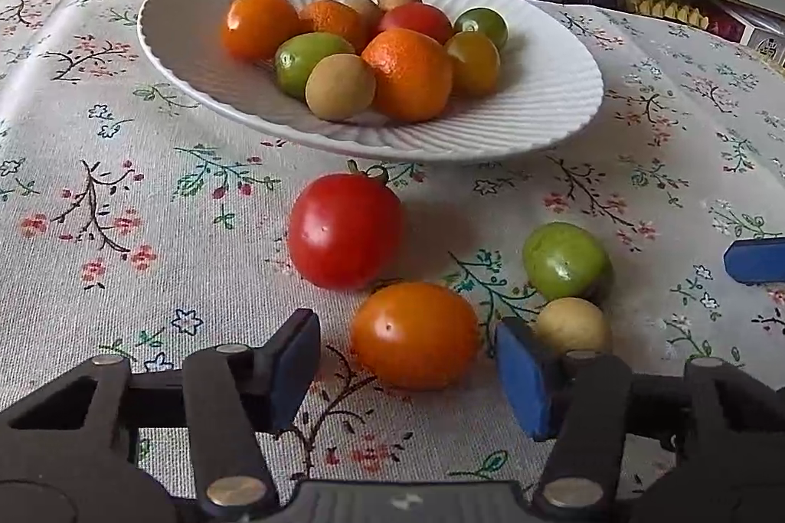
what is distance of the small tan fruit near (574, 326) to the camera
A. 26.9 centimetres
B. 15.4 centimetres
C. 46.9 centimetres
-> B
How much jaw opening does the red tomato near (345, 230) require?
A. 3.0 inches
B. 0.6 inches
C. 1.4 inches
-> C
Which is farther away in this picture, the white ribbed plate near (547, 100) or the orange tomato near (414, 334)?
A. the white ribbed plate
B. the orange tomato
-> A
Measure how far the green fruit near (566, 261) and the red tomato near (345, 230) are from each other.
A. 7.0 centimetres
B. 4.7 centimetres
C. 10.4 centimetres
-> A
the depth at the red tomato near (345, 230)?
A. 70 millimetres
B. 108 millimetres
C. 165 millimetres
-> C
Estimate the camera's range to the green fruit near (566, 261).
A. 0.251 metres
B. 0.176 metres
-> B
